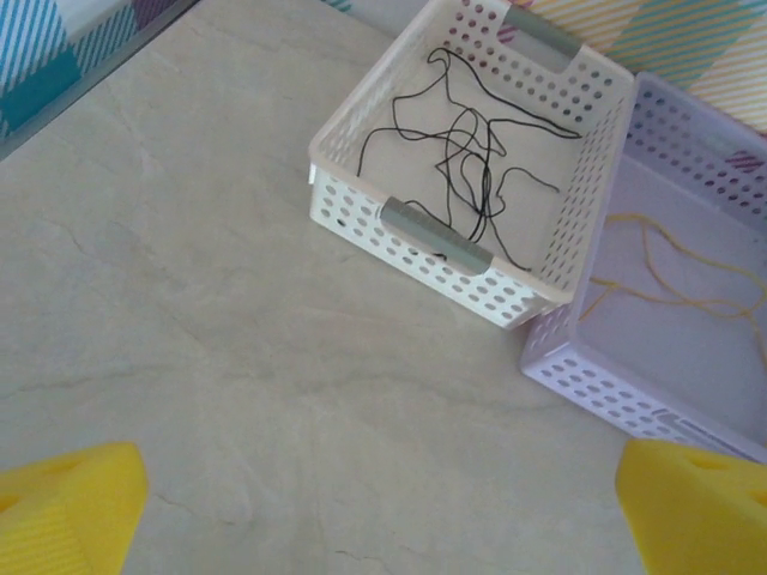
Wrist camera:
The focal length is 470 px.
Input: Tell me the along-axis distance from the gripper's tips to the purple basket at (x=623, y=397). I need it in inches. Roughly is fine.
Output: 7
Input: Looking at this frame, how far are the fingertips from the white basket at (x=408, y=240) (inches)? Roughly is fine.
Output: 10
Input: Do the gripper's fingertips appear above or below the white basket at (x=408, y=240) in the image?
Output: below
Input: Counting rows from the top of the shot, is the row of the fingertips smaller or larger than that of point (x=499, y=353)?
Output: larger
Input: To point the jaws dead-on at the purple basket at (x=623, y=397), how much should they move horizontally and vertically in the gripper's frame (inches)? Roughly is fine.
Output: right by 7, then down by 5
